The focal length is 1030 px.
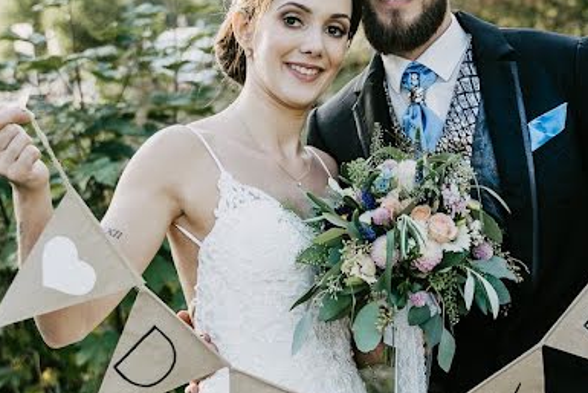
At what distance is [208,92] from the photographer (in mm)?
5612

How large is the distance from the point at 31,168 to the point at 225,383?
2.59ft

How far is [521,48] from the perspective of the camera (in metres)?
3.06

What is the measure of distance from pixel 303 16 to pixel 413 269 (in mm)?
820

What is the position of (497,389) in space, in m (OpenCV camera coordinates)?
(0.52, 0.50, 2.61)

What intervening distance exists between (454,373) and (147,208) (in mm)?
1010

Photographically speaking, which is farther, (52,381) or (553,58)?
(52,381)

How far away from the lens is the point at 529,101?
2.97m

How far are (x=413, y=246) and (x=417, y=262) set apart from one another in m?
0.04

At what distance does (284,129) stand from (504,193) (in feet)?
2.20

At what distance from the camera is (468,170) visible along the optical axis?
8.79 feet

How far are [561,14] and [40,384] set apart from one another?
10.1 m

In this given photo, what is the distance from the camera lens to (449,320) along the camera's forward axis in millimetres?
2766

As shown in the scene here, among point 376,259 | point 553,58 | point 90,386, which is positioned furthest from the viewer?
point 90,386

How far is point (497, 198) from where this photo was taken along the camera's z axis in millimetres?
2830

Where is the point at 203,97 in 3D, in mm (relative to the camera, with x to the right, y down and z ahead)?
(-461, -519, 5527)

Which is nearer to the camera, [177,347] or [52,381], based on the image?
[177,347]

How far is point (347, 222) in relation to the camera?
2633 mm

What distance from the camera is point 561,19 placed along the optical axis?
13857mm

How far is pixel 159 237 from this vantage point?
278cm

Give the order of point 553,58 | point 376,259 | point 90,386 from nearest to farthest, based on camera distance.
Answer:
point 376,259 < point 553,58 < point 90,386

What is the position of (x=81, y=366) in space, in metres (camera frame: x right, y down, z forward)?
(-1.15, 0.93, 5.90)
